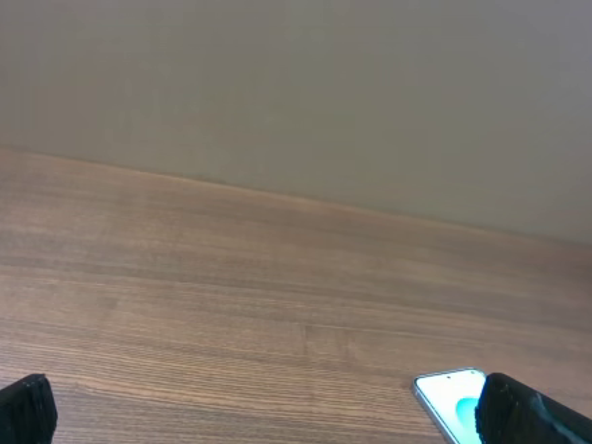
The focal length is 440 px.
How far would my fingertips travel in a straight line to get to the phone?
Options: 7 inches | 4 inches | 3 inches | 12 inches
12 inches
